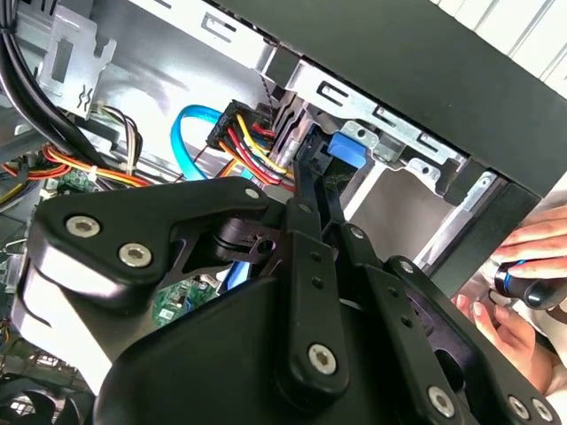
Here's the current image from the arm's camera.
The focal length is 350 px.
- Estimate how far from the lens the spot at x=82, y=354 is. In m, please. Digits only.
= 0.07
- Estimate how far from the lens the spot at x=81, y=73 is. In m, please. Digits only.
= 0.22
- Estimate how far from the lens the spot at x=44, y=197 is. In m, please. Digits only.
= 0.28
